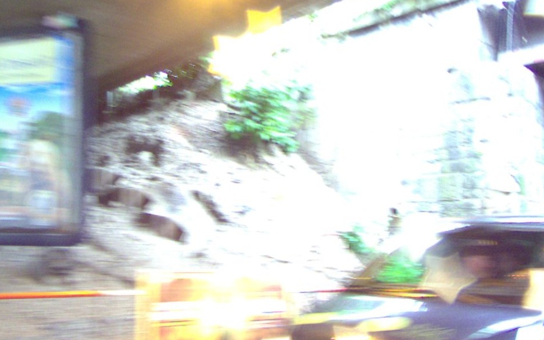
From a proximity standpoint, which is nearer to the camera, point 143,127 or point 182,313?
point 182,313

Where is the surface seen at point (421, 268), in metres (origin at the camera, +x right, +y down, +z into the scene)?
(1.37, 0.90, 5.91)

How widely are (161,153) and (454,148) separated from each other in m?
5.42

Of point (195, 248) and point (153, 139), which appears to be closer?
point (195, 248)

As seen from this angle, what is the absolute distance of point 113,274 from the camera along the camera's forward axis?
7915 millimetres

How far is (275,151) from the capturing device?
42.9 feet

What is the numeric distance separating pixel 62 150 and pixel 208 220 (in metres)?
3.05

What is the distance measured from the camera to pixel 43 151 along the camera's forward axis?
7792mm

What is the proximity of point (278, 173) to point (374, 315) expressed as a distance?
8.44 m

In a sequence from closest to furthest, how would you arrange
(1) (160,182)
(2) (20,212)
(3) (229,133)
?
(2) (20,212) < (1) (160,182) < (3) (229,133)

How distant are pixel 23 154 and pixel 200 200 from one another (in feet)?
11.4

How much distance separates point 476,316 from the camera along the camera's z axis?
3.76 m

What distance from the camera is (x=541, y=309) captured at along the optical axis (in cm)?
383

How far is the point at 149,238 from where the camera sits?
361 inches

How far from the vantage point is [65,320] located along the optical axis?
22.0 ft

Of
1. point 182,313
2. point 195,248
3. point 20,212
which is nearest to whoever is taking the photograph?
point 182,313

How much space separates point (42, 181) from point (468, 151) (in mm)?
7192

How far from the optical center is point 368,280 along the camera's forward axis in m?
5.15

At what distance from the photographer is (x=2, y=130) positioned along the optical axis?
26.0 ft

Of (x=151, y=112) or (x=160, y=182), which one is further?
(x=151, y=112)

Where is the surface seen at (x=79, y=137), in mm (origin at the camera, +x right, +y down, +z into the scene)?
(-2514, -432, 7711)

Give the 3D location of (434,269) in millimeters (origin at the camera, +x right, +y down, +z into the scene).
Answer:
(1474, 890, 5829)

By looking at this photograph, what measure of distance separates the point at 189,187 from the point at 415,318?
7421 mm
